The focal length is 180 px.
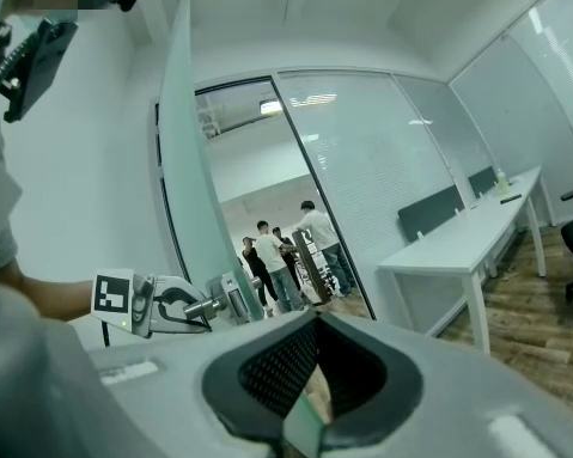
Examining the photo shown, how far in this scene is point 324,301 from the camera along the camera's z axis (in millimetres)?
2628

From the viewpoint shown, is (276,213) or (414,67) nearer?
(414,67)

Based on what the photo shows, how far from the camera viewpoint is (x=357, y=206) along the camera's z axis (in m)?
1.02

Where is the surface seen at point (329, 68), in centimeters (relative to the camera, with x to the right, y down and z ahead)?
(29.6, -131.1, 114.1)

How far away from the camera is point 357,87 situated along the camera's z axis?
3.854ft

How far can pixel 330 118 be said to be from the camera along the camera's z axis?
1098 mm

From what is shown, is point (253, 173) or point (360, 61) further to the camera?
point (253, 173)

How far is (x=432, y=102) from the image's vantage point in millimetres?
1261

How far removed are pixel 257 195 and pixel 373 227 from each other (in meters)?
2.36

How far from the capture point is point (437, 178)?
3.661 ft

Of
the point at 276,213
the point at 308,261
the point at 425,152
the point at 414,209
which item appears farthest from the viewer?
the point at 276,213

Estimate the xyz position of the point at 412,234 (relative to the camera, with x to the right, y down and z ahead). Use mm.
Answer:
(797, 46, 983)

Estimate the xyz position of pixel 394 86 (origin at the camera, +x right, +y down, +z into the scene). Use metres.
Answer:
(0.966, -1.367, 1.230)

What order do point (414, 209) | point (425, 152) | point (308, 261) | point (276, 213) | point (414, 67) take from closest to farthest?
point (414, 209)
point (425, 152)
point (414, 67)
point (308, 261)
point (276, 213)

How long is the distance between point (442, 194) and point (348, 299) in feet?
6.00

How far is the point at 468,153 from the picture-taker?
3.953 feet

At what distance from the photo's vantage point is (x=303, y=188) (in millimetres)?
3122

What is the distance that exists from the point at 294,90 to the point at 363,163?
73.6cm

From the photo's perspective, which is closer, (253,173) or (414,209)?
(414,209)

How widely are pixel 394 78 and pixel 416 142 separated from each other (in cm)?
79.1

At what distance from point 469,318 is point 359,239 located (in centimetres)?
109.9

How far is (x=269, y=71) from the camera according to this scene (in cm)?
109.2

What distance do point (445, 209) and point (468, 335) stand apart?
0.94 m
